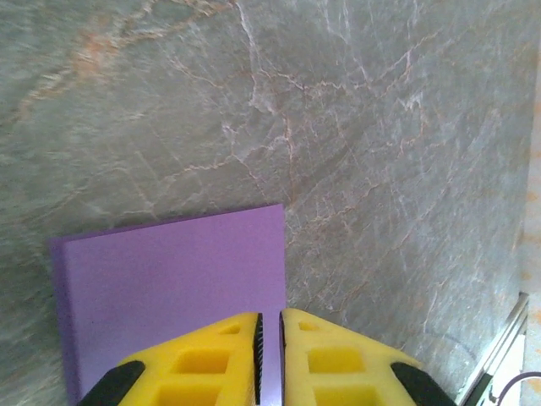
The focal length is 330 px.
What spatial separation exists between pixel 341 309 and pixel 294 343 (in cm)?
14.3

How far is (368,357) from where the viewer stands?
0.065 meters

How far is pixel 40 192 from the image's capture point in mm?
95

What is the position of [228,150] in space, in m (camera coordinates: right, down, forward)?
(-0.015, -0.022, 0.136)

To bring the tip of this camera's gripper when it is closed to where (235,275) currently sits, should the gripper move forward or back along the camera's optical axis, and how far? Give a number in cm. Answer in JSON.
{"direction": "forward", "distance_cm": 4.4}

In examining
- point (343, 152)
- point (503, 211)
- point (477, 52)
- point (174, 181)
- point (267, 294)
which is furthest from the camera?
point (503, 211)

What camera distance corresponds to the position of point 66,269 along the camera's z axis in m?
0.092

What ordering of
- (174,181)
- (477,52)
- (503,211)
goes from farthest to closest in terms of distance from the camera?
(503,211) → (477,52) → (174,181)

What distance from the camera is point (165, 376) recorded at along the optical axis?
61 millimetres

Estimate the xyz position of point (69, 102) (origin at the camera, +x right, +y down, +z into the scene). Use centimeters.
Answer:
(-5.8, -3.0, 9.8)

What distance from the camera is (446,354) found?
0.340 meters

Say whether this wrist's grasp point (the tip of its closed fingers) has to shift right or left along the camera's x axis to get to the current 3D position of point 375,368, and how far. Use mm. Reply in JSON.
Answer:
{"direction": "right", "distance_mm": 19}

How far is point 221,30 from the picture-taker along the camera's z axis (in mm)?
127

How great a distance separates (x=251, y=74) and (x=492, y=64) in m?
0.313

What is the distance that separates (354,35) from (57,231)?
0.560 feet

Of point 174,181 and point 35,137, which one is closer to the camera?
point 35,137

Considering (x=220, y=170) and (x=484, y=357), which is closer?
(x=220, y=170)

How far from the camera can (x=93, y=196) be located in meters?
0.105

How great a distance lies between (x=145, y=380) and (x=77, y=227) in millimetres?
62

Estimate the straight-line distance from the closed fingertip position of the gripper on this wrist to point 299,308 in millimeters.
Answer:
88

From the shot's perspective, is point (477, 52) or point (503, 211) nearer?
point (477, 52)

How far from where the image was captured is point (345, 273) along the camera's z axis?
20.1cm

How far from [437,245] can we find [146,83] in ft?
0.892

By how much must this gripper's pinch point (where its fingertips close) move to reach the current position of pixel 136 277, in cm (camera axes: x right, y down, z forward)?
(-4.3, -1.1, 1.3)

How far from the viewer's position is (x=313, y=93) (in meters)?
0.165

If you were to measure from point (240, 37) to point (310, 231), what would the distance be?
0.321 feet

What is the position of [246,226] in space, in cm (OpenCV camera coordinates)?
(-0.8, 0.9, 14.0)
